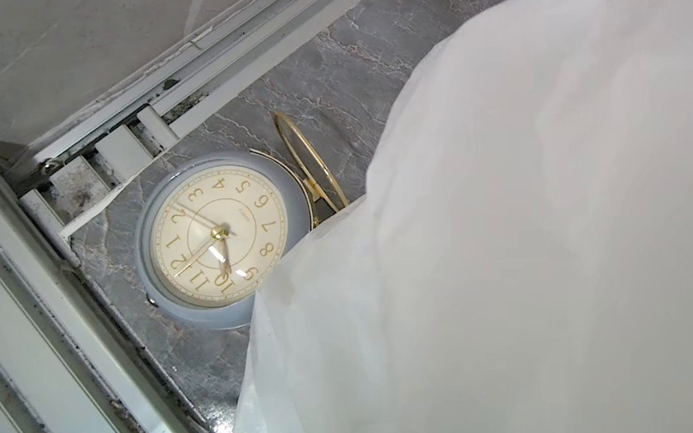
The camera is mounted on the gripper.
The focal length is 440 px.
How far is point x=51, y=302 located from point x=26, y=91 (mm)? 134 mm.
Give me the range from the camera to point x=159, y=149. I need it in mm. 324 mm.
Distance between point x=140, y=226 and point x=121, y=268 please
I need it in mm. 54 mm.
What is the true 3D distance from point x=159, y=149 to point x=10, y=187 (mm)? 95 mm.
Between point x=140, y=226 and point x=121, y=268, how much farther out is the latter (mm)? 41 mm.
what depth is point x=26, y=91 at
I need it in mm. 331 mm.
From the viewpoint of this shot, is point x=381, y=98 under 200 mm away? No.
